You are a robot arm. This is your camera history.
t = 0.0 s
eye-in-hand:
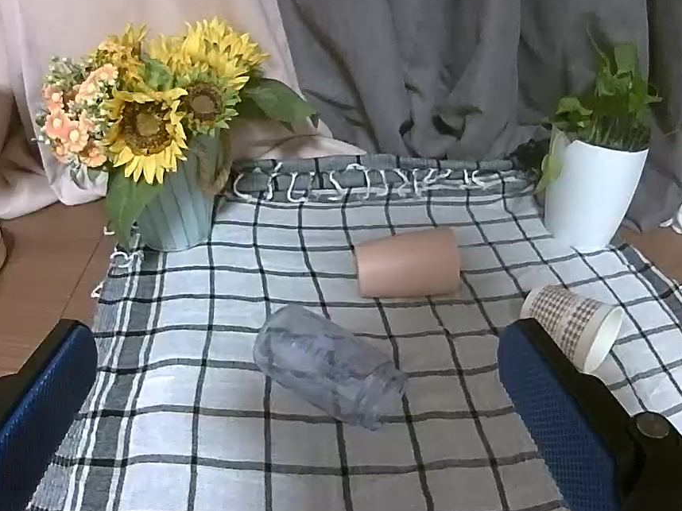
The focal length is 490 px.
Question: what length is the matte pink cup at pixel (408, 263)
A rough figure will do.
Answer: I'd say 11 cm.

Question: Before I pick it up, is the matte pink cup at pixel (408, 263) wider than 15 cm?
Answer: No.

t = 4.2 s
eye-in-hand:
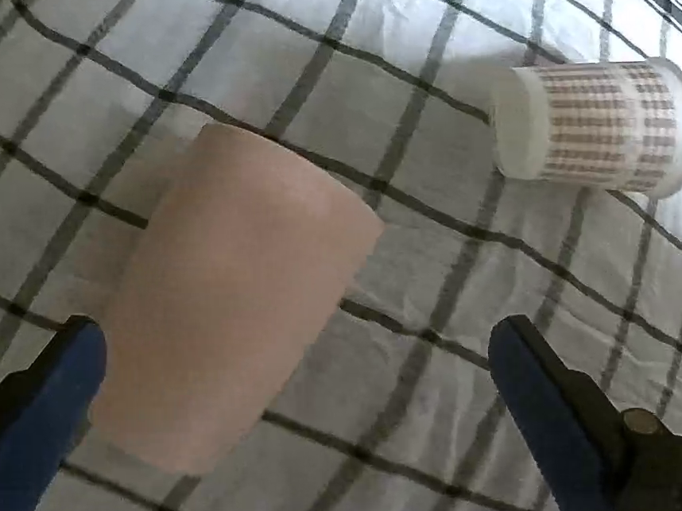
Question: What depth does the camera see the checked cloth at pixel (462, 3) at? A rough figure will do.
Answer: Roughly 26 cm.

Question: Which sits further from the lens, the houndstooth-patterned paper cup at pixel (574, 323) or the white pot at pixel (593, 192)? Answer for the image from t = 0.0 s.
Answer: The white pot sits farther back.

